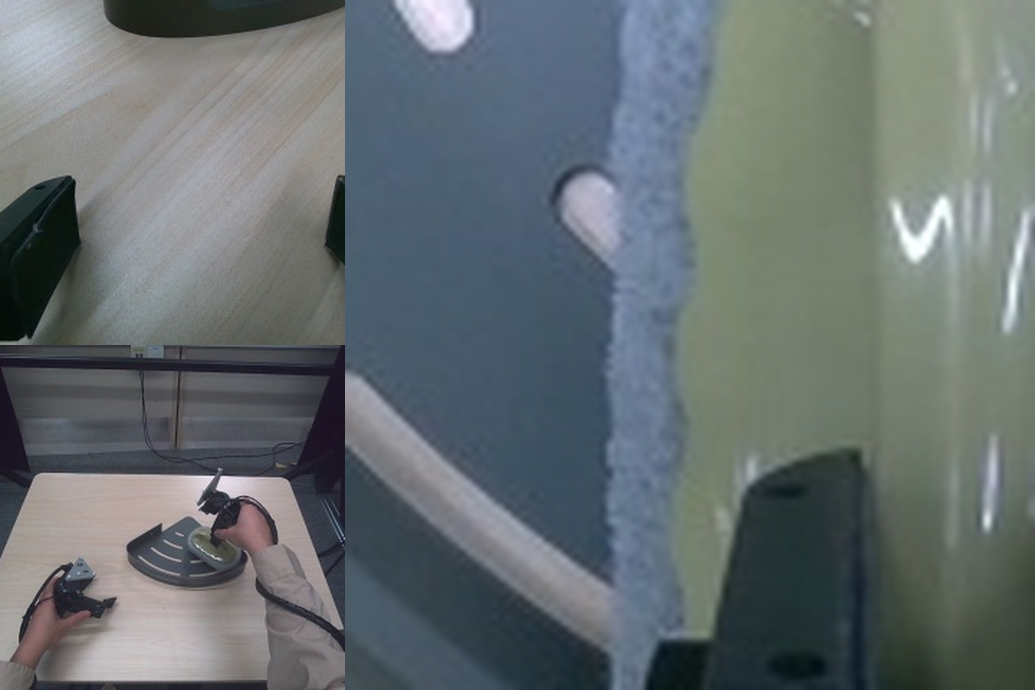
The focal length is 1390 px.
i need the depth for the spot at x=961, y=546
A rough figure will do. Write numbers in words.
nine centimetres
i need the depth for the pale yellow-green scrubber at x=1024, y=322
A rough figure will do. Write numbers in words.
nine centimetres
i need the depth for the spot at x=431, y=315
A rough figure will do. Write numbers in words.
eighteen centimetres
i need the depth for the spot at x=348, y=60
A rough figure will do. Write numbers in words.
eighteen centimetres
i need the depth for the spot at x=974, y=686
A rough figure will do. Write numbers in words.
nine centimetres
